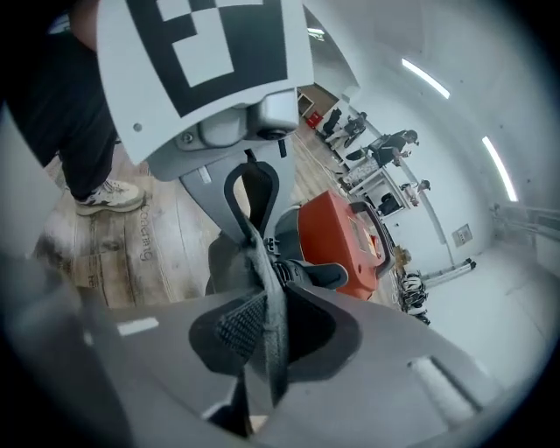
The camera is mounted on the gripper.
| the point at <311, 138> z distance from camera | 2.873m. |
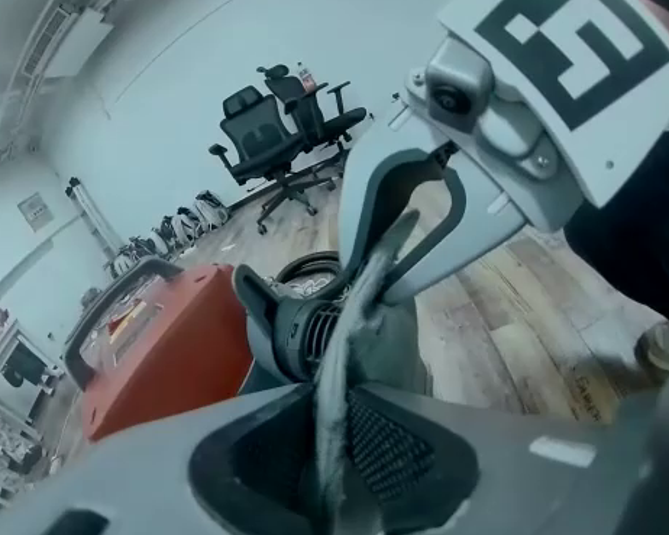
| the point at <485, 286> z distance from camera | 0.539m. |
